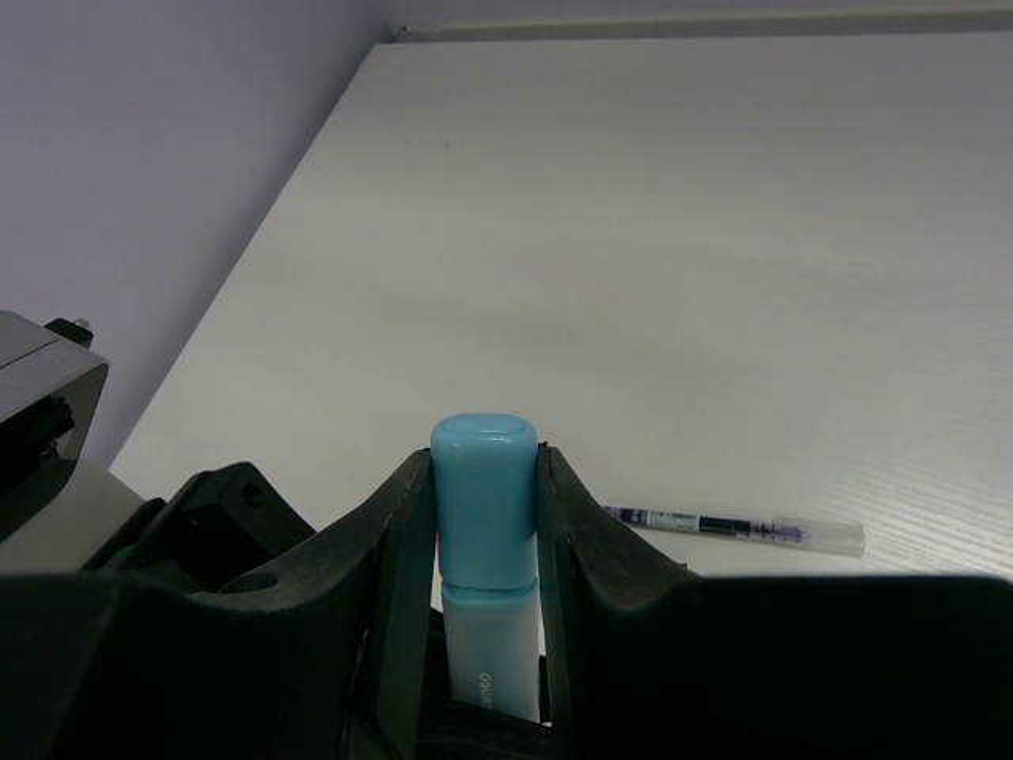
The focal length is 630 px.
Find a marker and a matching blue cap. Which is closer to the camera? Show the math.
Marker: at (782, 531), depth ≈ 33.4 cm
Matching blue cap: at (483, 452), depth ≈ 13.0 cm
Depths: 13.0 < 33.4
Closer to the camera: matching blue cap
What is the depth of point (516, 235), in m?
0.50
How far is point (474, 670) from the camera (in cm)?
15.3
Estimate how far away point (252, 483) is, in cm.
16.8
